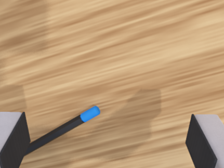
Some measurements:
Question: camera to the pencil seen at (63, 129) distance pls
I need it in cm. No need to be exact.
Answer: It's roughly 18 cm from the lens.

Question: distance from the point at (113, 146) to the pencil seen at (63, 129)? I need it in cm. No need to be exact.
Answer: 4 cm or so.

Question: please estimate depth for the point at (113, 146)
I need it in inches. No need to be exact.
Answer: 7 in or so.

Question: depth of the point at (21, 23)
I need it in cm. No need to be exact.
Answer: It's 16 cm away.

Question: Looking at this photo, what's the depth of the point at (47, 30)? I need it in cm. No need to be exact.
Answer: The point at (47, 30) sits about 16 cm away.

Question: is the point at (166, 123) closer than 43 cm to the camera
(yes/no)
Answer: yes

